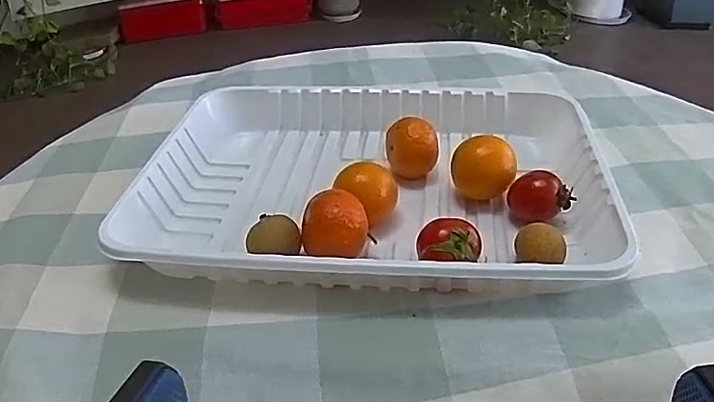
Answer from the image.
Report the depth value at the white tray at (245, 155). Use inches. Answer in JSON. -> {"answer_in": 15.8}
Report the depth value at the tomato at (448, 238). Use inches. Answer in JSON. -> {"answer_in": 11.0}
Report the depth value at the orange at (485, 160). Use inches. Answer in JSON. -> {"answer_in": 13.4}
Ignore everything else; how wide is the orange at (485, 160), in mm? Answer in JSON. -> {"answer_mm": 38}
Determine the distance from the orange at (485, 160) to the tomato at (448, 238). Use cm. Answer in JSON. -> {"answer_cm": 7.7}
